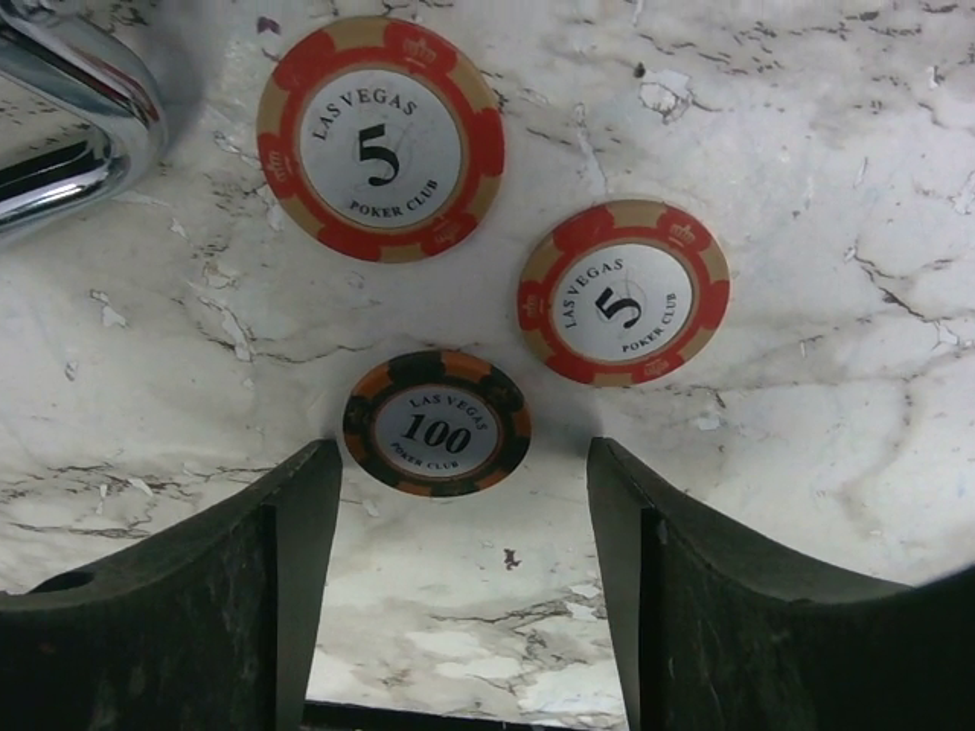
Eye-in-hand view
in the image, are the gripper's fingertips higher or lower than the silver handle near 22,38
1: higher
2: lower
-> 2
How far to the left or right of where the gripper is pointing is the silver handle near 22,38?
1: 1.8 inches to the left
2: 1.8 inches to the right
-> 1
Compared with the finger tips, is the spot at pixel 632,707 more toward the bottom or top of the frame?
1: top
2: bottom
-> 2
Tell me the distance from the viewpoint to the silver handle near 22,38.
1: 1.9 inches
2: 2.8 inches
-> 2
